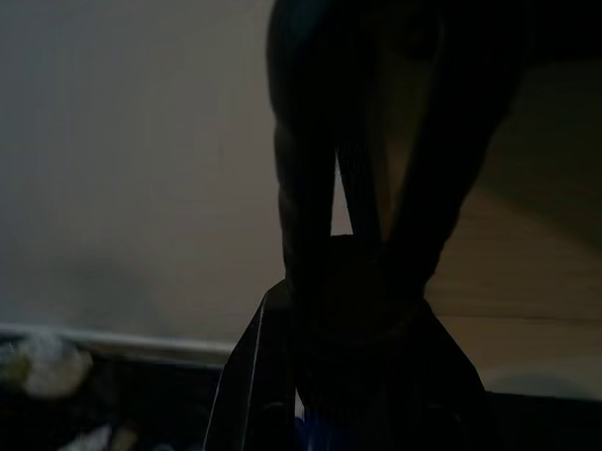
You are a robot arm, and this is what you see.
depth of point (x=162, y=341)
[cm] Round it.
84 centimetres

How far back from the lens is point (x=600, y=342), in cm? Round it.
78 centimetres

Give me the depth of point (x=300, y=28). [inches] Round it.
2 inches

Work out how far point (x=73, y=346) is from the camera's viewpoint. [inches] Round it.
36 inches

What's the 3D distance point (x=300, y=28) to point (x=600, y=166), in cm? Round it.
101 centimetres

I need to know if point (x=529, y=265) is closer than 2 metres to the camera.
yes

